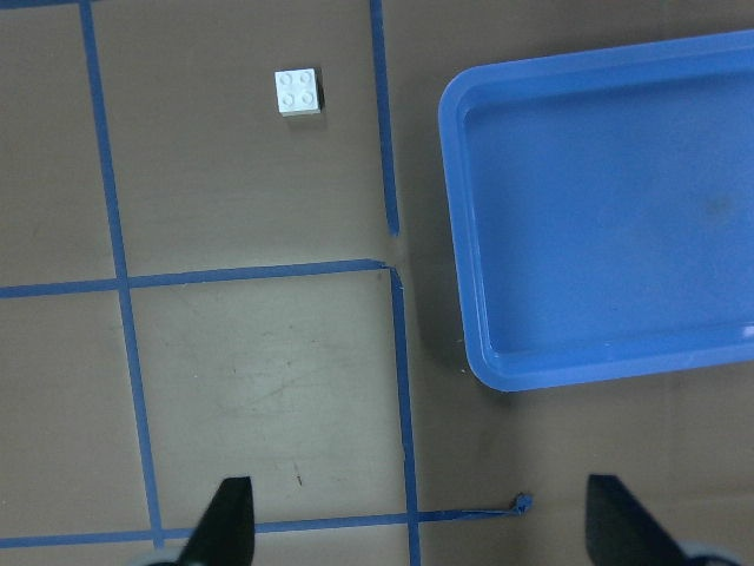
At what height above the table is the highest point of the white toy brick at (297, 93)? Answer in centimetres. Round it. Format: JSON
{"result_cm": 2}
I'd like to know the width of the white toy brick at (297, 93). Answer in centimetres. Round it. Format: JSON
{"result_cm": 3}
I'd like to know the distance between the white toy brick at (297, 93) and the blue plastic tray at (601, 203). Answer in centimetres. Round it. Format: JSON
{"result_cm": 27}
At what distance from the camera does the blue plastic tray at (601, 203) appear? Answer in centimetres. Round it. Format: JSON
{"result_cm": 47}
